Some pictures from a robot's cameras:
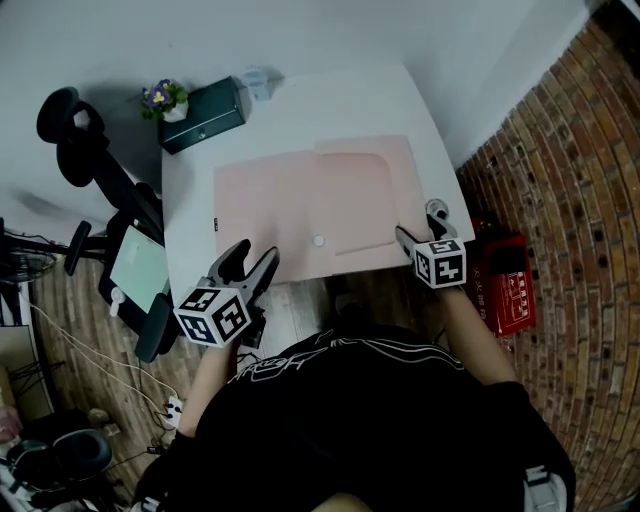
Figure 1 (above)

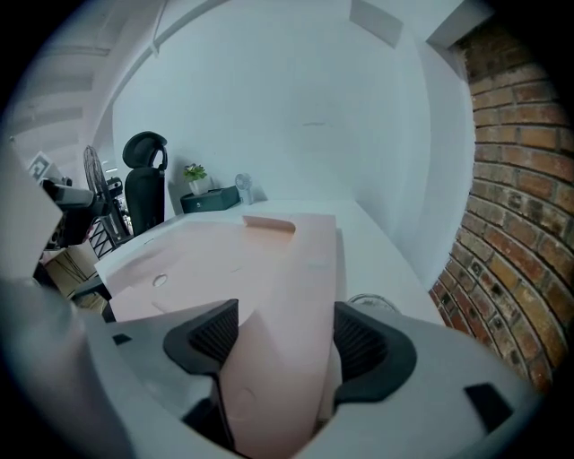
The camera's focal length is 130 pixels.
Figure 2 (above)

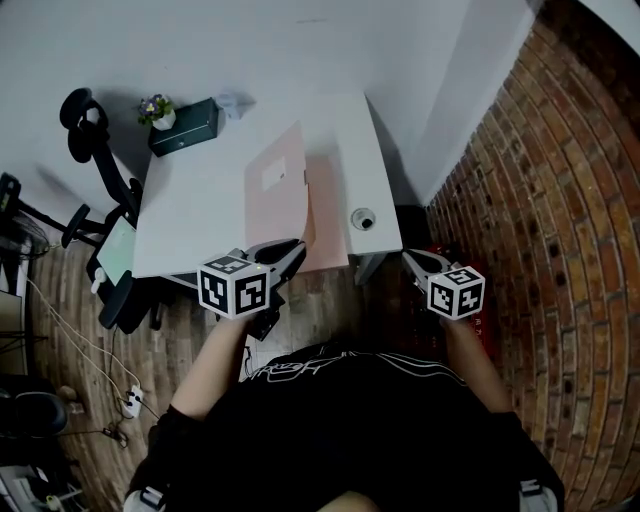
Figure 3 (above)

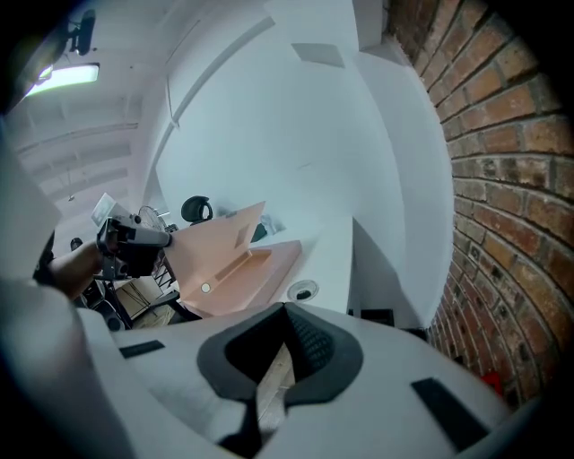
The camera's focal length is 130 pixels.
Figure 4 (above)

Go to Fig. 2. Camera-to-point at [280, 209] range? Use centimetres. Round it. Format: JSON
{"result_cm": 47}
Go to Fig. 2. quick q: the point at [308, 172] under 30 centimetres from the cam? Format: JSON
{"result": false}
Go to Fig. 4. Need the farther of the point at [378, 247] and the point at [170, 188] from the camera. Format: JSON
{"result": "point at [170, 188]"}
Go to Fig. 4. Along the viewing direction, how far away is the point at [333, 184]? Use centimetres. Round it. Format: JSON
{"result_cm": 60}
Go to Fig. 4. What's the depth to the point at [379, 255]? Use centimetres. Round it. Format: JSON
{"result_cm": 62}
